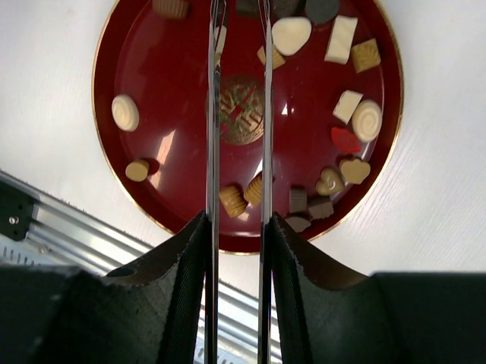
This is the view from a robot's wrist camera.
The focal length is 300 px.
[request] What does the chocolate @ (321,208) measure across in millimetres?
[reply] 22 millimeters
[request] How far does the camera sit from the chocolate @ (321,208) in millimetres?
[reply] 293 millimeters
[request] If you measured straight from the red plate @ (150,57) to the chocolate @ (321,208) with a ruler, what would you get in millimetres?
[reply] 233 millimeters
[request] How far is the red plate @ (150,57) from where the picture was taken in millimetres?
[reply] 305 millimeters
